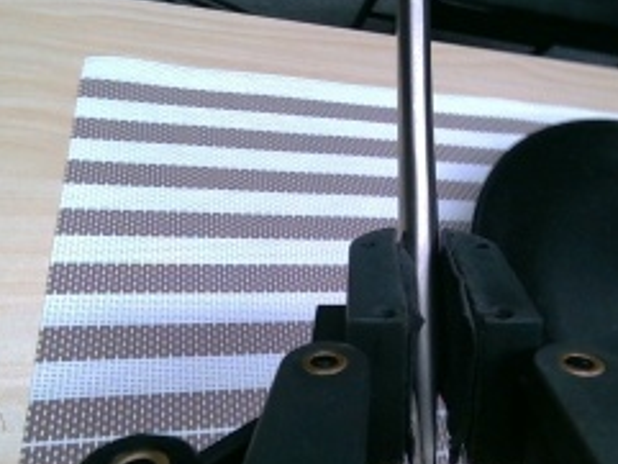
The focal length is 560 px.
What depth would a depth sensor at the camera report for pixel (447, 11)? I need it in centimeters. 82
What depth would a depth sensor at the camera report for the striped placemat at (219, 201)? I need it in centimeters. 21
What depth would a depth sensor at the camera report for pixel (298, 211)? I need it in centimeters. 21
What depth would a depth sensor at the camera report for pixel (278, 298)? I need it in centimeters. 19
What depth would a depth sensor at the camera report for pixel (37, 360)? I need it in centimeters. 17
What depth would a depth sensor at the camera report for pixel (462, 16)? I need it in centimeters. 83
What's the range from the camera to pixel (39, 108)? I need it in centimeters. 22
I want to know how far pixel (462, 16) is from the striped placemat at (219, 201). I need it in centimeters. 74
